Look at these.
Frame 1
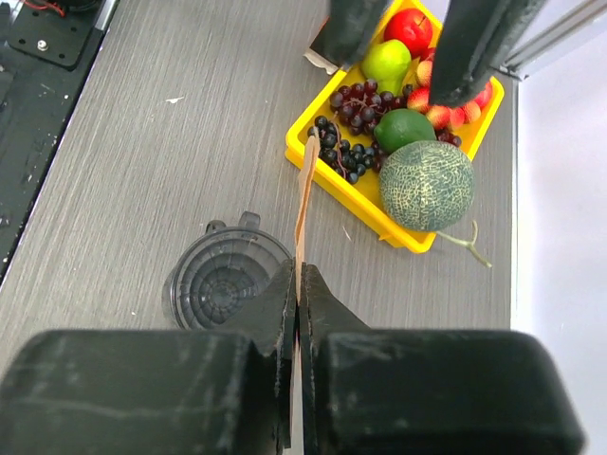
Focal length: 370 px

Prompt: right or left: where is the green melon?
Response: Right.

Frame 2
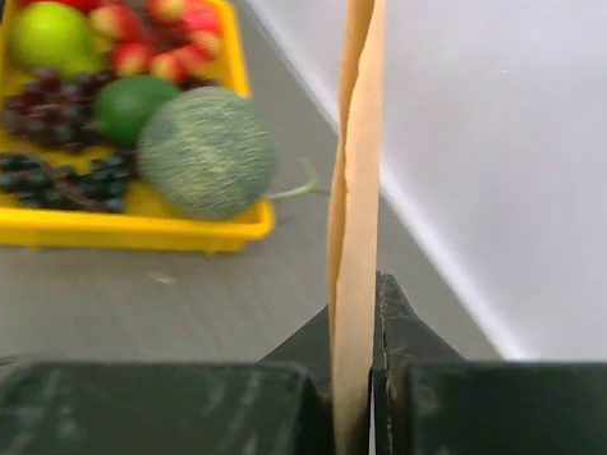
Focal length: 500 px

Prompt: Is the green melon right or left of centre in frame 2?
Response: Left.

